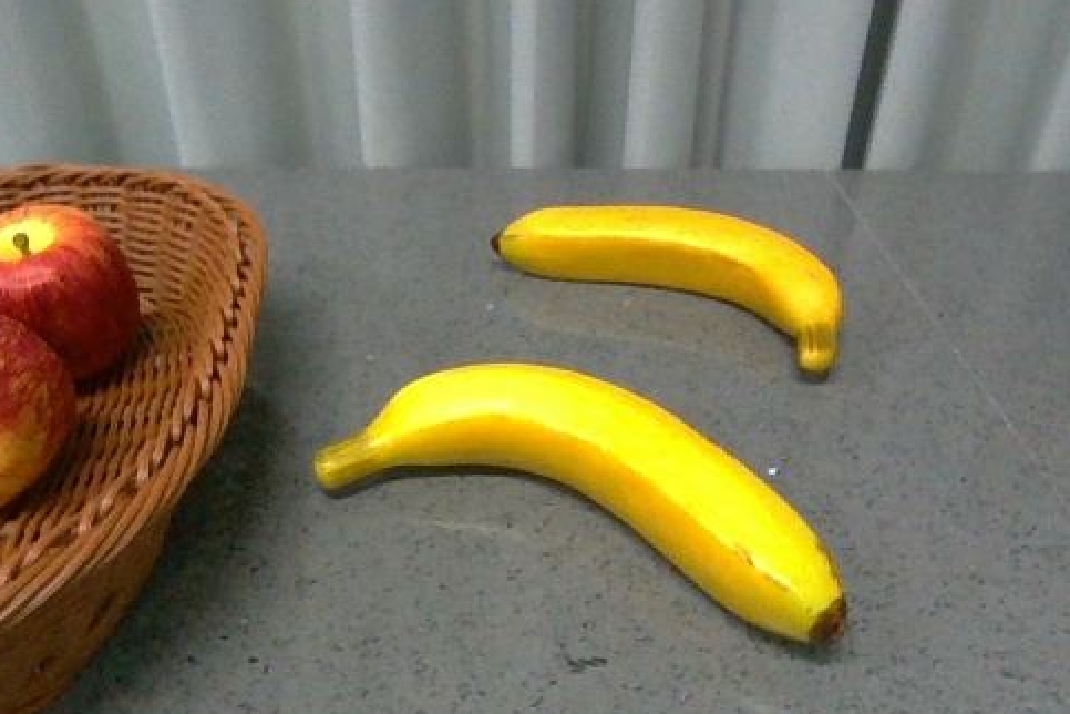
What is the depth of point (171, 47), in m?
0.583
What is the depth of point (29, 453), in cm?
30.0
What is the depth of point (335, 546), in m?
0.317
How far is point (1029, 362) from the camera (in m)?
0.416
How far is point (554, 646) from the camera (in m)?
0.278
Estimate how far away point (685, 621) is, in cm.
28.6
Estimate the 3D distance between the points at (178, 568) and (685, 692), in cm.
18.2
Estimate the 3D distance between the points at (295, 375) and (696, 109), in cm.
39.8
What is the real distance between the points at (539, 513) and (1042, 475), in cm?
20.5
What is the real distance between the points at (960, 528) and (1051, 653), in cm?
5.7
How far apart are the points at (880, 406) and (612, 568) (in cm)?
16.4
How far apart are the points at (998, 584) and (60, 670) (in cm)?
30.8
